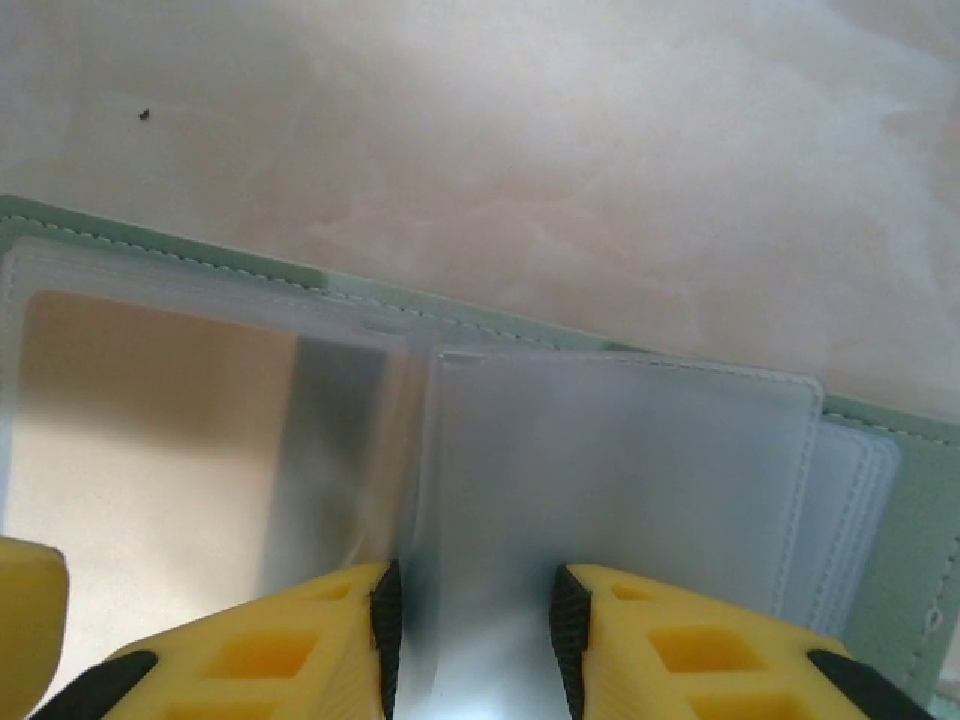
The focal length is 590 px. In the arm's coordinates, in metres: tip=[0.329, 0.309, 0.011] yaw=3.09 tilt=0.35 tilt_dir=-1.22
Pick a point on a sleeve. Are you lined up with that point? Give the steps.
Sleeve: at (630, 482)
Spot straight below the gripper: (484, 589)
Gap right in the image ≈ 0.021 m
Gap up in the image ≈ 0.019 m
Image right, in the arm's axes = (cos(yaw), sin(yaw)) = (cos(3.09), sin(3.09)) = (-0.999, 0.052)
Image up, in the arm's axes = (-sin(yaw), cos(yaw)) = (-0.052, -0.999)
Move = gap right × image right + gap up × image up = 0.021 × (-0.999, 0.052) + 0.019 × (-0.052, -0.999) = (-0.022, -0.018) m
Goal = tip + move = (0.329, 0.309) + (-0.022, -0.018) = (0.307, 0.291) m
Distance to move = √((-0.022)² + (-0.018)²) = 0.028 m
Lined up (within 0.02 m)? 0.028 ≥ 0.02, so no
